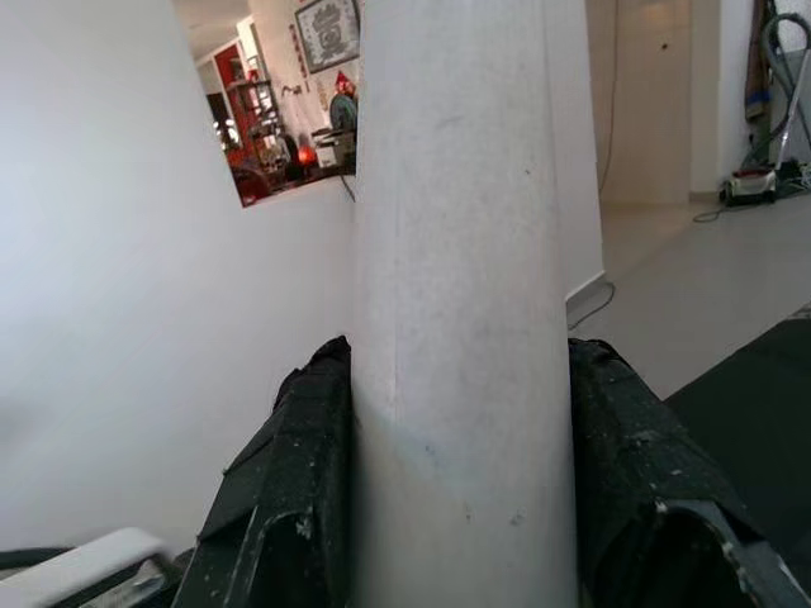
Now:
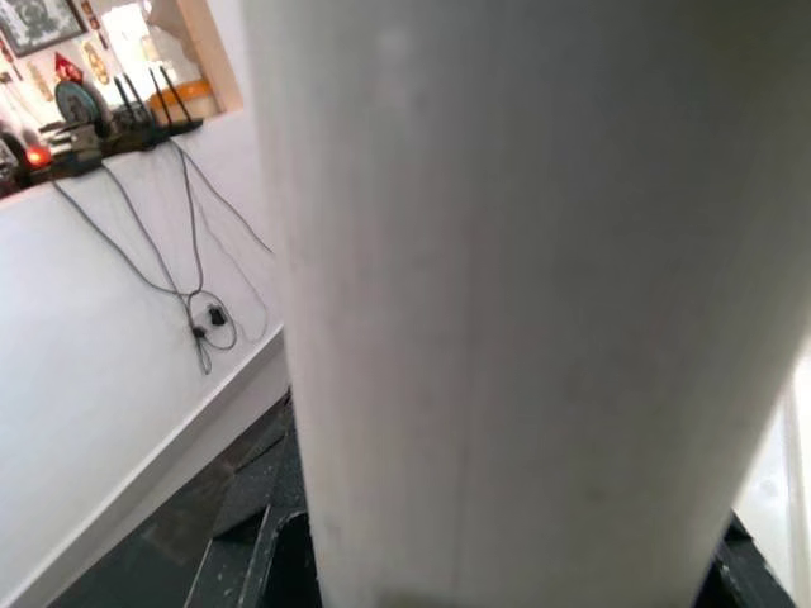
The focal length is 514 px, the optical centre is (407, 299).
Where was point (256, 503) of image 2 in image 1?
on the gripper
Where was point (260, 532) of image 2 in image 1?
on the gripper
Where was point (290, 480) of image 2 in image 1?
on the gripper
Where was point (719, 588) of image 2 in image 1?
on the gripper
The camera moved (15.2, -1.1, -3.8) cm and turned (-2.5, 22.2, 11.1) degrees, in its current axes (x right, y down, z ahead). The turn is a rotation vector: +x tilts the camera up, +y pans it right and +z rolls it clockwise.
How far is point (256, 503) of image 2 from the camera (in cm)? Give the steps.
In image 1: it moves with the camera, so can't triangulate
Depth ≈ 6.7 cm
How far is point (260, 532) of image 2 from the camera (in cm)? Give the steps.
In image 1: it moves with the camera, so can't triangulate
Depth ≈ 6.2 cm
